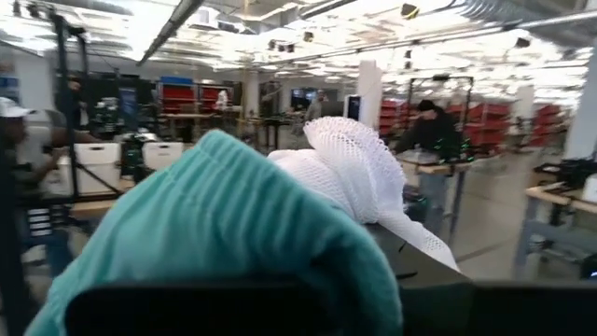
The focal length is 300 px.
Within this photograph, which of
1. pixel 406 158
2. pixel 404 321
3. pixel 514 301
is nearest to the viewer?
pixel 514 301

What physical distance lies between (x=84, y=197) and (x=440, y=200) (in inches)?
135.49

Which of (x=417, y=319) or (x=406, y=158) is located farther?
(x=406, y=158)

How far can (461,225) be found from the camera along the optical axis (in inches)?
149.87

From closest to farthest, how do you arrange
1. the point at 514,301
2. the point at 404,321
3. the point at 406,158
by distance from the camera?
the point at 514,301 < the point at 404,321 < the point at 406,158

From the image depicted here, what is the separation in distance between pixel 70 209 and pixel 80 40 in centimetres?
131.5

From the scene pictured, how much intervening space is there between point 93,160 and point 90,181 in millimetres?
157

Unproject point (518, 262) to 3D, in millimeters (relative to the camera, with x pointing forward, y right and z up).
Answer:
(2948, 2166, -925)

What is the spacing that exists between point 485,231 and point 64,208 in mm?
4136

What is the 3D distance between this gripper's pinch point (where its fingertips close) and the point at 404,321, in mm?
56

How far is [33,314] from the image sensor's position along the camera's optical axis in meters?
0.63

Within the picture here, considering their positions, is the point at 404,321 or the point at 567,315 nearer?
the point at 567,315

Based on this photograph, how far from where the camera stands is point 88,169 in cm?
196.8

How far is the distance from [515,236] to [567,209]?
1115 mm

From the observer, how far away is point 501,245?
3335 millimetres

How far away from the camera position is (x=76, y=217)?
5.935 feet

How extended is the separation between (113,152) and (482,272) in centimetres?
330.4

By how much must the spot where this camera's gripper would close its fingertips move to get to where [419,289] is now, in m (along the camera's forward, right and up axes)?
(-0.058, 0.010, -0.002)

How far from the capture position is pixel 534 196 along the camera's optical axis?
8.468 feet

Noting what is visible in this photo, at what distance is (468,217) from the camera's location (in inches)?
157.67

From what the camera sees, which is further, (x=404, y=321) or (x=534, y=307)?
(x=404, y=321)

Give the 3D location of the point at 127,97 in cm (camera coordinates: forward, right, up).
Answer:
(313.5, -176.9, 73.7)

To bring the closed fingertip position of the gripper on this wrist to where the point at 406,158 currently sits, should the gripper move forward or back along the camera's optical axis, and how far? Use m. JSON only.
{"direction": "forward", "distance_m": 3.616}

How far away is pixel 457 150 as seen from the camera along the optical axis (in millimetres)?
3548

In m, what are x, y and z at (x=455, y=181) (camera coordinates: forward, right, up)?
(3.676, 1.925, -0.159)

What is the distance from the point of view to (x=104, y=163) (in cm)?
208.0
